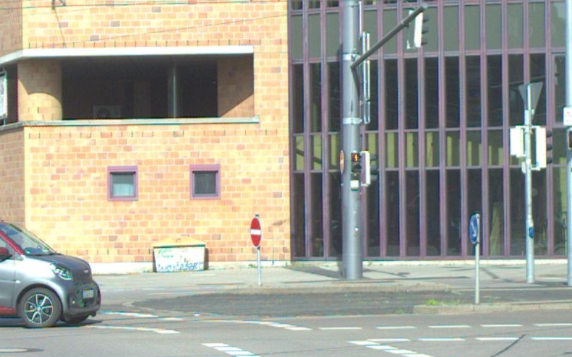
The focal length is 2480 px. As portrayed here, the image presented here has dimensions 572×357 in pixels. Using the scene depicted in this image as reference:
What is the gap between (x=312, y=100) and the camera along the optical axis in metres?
72.8

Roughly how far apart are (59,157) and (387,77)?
40.6 feet

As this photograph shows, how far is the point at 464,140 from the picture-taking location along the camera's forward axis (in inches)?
2784

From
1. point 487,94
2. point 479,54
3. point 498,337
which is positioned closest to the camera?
point 498,337

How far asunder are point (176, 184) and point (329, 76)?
5.49m

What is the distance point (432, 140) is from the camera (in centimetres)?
7367

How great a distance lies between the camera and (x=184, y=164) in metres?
72.3

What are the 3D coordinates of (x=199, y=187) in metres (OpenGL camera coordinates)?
(-2.51, -0.27, -72.28)

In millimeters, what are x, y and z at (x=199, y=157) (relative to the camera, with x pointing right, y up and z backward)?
(-2531, 604, -72304)

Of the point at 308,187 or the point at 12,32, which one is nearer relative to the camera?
the point at 308,187

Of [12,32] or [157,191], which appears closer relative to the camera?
[157,191]

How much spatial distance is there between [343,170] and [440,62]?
4.25 meters

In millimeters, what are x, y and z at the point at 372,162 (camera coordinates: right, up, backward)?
(2220, 414, -64152)

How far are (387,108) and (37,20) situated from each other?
45.6ft

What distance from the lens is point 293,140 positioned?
237 ft

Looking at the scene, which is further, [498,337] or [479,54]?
[479,54]

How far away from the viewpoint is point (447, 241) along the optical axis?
70.9 meters

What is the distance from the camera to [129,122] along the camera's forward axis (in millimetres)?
72299

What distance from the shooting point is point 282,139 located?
72279mm

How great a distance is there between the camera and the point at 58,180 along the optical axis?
72318mm

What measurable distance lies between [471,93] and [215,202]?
8077mm

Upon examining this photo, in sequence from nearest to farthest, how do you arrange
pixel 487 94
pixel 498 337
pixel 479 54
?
pixel 498 337 → pixel 479 54 → pixel 487 94

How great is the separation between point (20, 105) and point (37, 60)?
100 inches
